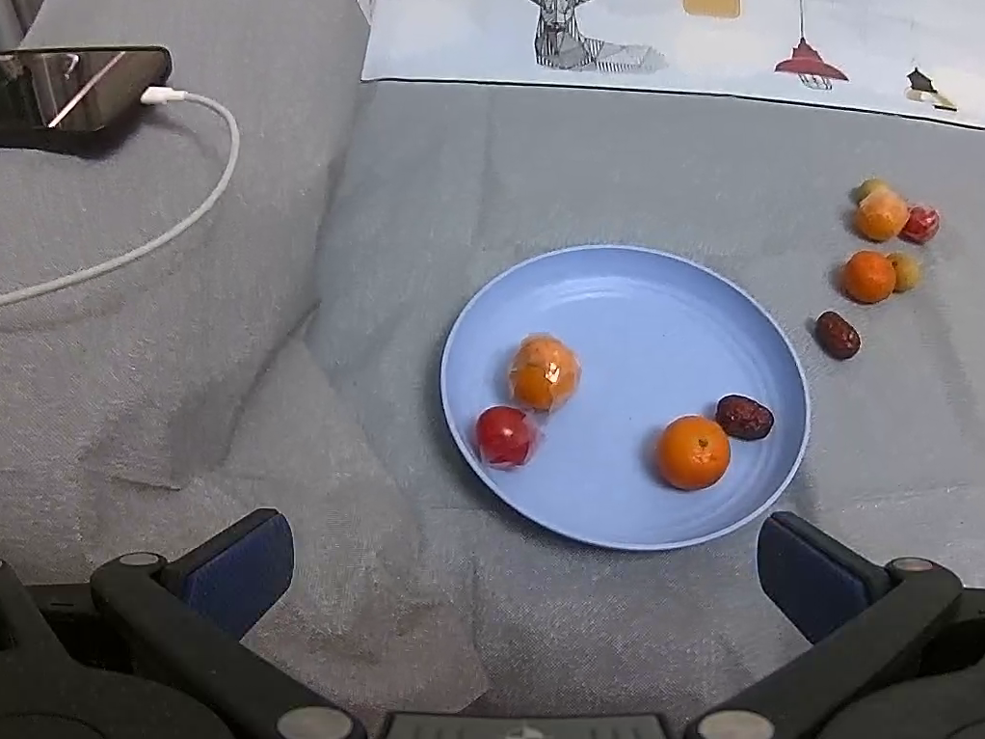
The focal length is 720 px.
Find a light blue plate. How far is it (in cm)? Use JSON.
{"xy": [629, 317], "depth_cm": 43.0}
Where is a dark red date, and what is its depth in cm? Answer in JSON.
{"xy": [745, 419], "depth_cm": 37.3}
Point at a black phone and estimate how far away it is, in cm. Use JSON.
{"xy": [39, 100], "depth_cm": 28.1}
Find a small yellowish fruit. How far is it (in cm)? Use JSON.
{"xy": [906, 271], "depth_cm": 45.7}
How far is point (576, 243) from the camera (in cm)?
48.0
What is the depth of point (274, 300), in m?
0.326
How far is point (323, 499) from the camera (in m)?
0.308
